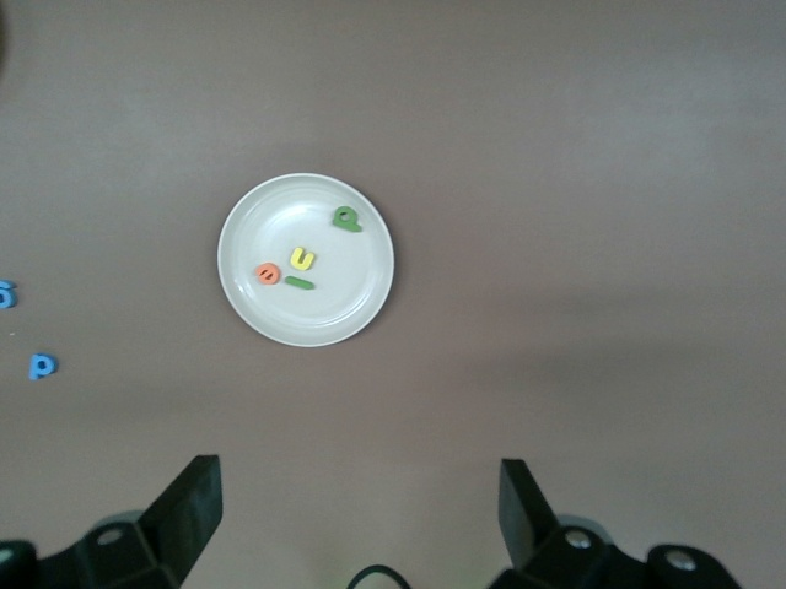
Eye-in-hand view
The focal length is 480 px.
Q: How wide is the beige plate from the gripper's point of view (centimeters)? Tell me briefly.
A: 20.1 cm wide.
